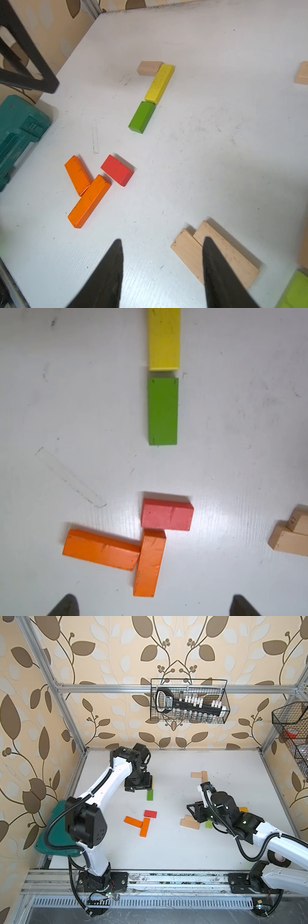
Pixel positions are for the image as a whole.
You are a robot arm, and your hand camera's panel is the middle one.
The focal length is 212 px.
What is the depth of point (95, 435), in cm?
22.3
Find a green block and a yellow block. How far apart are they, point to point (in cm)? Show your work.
Green block: pixel (162, 410), depth ≈ 21.0 cm
Yellow block: pixel (164, 333), depth ≈ 19.0 cm
Gap in the image plane ≈ 5.9 cm
Depth gap = 21.0 - 19.0 = 2.0 cm
Distance = √(gap in the image plane² + depth gap²) = √(5.9² + 2.0²) = 6.2 cm
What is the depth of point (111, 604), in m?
0.30
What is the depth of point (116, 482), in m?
0.24
